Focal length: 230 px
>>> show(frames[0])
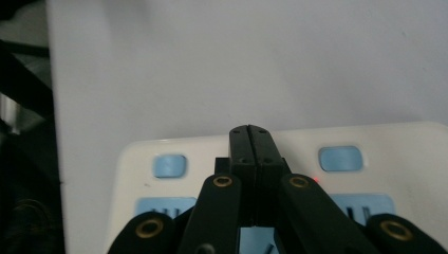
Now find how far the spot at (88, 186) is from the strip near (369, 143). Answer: They're about 175 millimeters apart.
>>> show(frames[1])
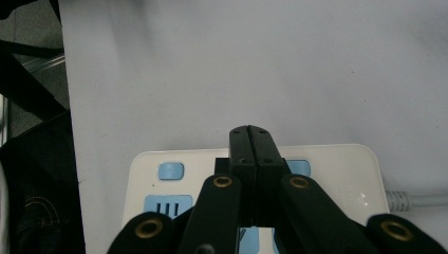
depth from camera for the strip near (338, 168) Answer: Estimated at 143 millimeters.
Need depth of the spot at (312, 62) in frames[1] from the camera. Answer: That's 206 millimeters.
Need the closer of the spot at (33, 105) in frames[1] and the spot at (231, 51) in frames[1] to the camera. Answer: The closer one is the spot at (231, 51) in frames[1].
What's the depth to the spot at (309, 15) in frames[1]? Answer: Around 226 millimeters.
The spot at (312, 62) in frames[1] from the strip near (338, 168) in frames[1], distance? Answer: Just about 106 millimeters.
